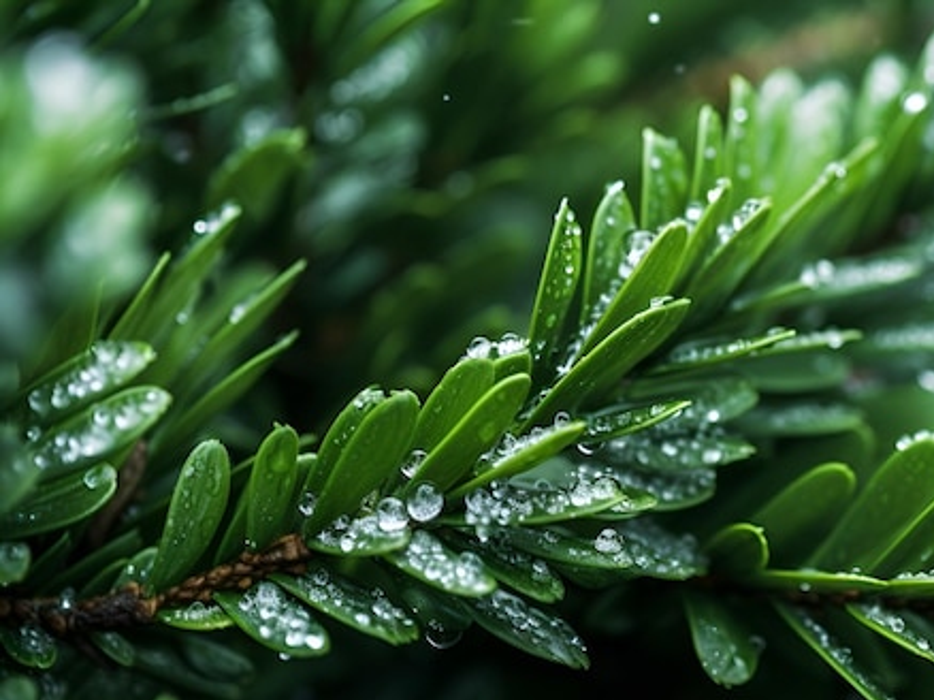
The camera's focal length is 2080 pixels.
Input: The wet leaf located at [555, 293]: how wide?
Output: 0.4 centimeters.
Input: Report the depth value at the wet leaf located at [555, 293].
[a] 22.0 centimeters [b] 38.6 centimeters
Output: [a]
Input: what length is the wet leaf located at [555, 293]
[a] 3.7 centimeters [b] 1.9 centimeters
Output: [b]
